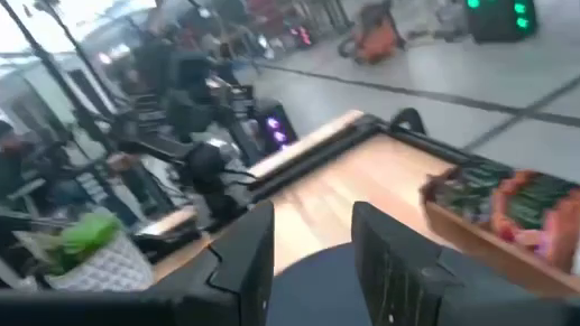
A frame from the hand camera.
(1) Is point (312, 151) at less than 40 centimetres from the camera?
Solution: No.
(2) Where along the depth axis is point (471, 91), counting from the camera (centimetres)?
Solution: Approximately 261.9 centimetres.
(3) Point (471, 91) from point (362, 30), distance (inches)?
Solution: Approximately 67.0 inches.
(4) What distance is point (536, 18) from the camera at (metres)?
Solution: Approximately 2.908 metres.
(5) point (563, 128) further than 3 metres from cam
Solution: No.
